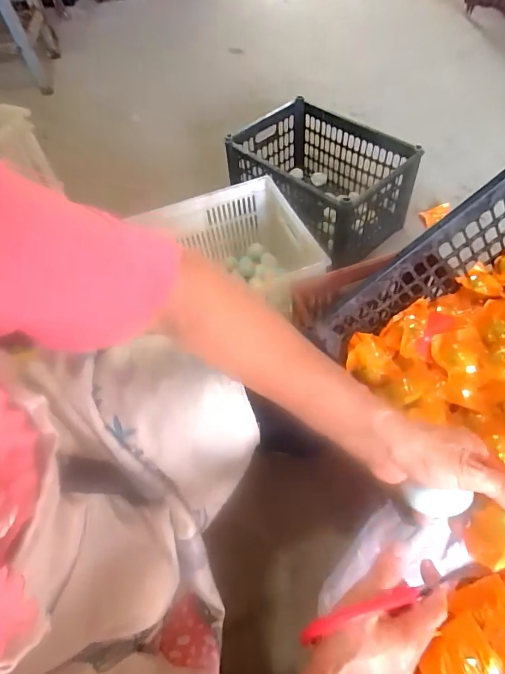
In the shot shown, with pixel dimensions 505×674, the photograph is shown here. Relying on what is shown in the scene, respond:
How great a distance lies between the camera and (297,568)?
70.1 cm

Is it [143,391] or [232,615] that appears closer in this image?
[143,391]

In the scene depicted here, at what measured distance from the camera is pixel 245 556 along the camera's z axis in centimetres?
73.4

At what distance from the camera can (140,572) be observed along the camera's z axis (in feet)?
1.292

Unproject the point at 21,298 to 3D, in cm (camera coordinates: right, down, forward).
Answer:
(-13.6, -2.3, 23.7)

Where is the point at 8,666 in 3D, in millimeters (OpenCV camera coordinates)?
(-126, 170, 209)

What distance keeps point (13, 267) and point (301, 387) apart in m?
0.208

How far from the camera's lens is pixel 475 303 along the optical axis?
2.083 ft

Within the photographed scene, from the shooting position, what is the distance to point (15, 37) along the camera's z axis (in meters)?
1.826

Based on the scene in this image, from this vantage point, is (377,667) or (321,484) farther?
(321,484)

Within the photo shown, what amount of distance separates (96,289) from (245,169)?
992 millimetres

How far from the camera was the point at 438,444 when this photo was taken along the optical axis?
0.958 ft

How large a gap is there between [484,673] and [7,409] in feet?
1.807

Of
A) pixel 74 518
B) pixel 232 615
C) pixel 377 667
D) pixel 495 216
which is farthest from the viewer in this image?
pixel 232 615

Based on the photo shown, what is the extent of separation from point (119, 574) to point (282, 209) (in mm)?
721

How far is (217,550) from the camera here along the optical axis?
2.479ft

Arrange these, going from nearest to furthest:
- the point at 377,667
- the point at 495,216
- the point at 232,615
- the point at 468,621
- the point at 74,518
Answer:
the point at 377,667 → the point at 74,518 → the point at 468,621 → the point at 495,216 → the point at 232,615

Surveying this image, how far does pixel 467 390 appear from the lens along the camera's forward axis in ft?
1.849

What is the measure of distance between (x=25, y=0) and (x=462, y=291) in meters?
2.547

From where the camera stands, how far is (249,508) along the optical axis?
0.786m

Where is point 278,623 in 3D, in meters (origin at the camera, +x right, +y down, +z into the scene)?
(0.044, 0.482, 0.662)

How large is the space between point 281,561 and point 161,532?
1.272ft
